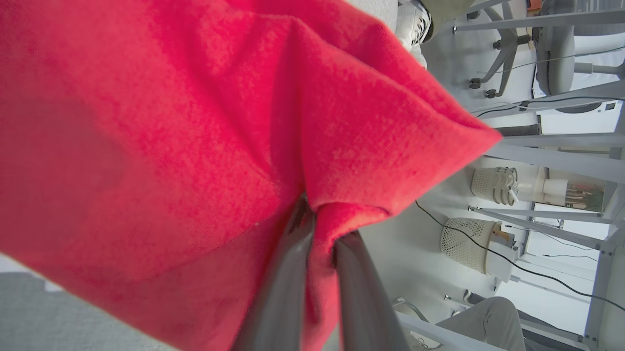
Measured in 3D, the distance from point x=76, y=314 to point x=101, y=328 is 0.7in.
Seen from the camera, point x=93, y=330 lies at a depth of 5.1in.
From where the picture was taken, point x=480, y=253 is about 49.7in away.
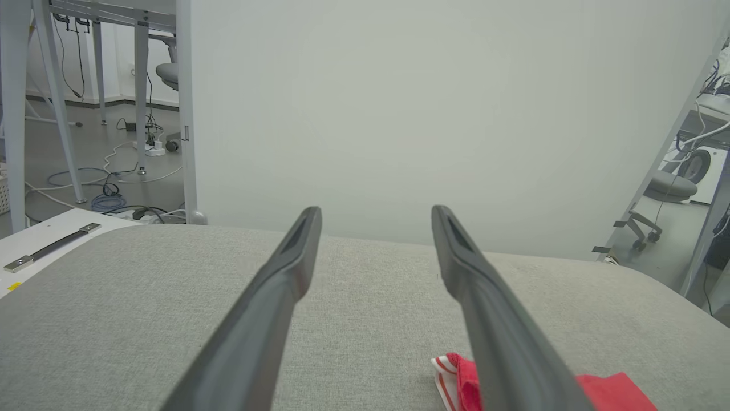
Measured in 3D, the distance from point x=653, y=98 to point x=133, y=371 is 42.6in.
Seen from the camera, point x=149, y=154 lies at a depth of 63.8in.
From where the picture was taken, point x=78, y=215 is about 28.2in away.
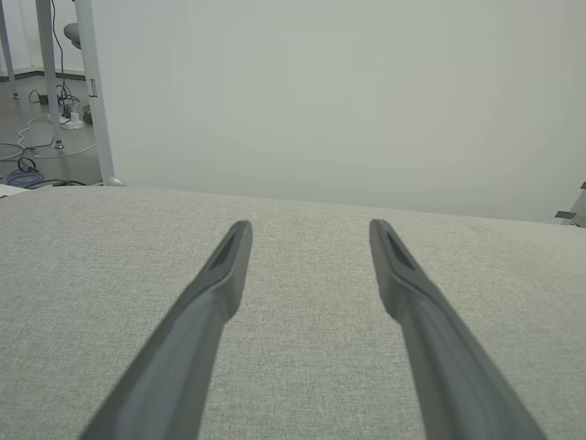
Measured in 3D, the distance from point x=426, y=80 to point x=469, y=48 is 3.8in.
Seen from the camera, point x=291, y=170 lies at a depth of 27.2in.
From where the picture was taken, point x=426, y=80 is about 23.3in away.
